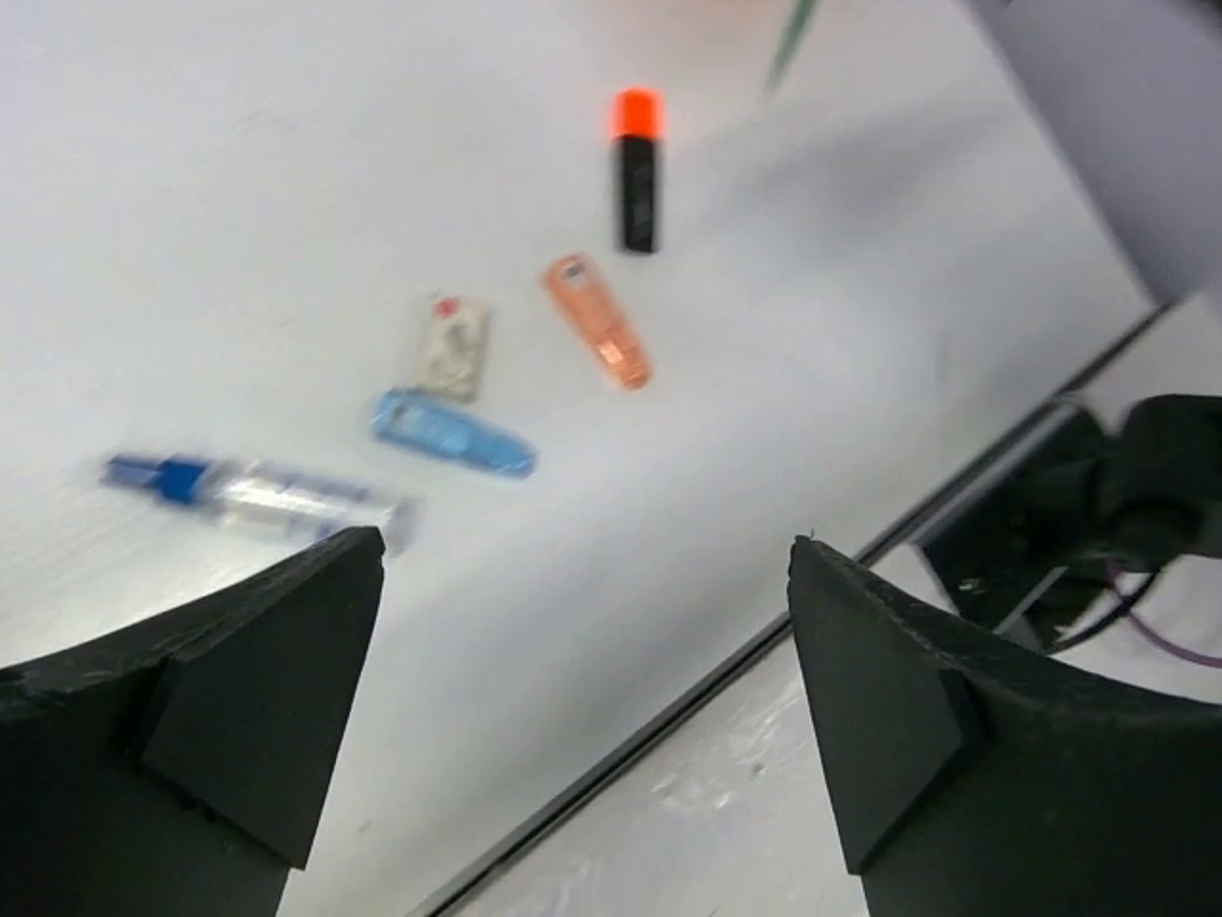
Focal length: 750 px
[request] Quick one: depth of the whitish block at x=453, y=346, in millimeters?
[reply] 393 millimeters
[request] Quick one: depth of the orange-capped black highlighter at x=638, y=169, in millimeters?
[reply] 458 millimeters
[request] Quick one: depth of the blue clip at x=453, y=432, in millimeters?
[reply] 387 millimeters
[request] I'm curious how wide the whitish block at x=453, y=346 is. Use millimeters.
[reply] 34 millimeters
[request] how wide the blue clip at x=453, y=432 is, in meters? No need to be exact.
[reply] 0.03 meters
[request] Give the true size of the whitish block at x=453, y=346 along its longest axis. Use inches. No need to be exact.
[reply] 2 inches
